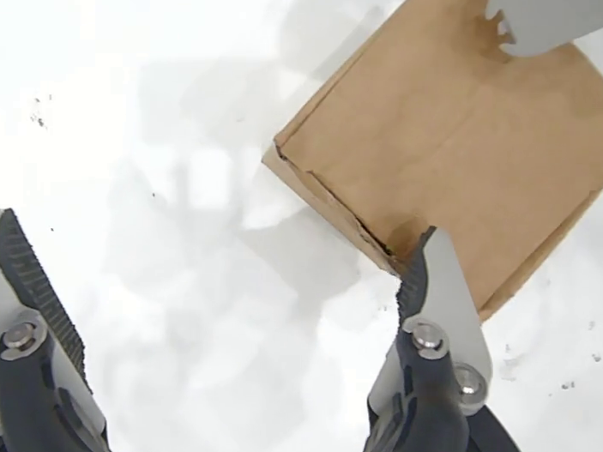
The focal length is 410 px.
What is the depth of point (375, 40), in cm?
12.3
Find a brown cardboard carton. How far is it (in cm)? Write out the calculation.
Position in the image: (455, 134)
Edge pixels: (363, 44), (564, 234)
Apparent size = √((564 - 363)² + (234 - 44)²) = 277 px
Actual size ≈ 8.9 cm
Depth = focal length × actual size / apparent size = 410 × 8.9 / 277 = 13.2 cm
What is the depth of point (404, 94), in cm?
12.4
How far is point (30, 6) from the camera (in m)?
0.192
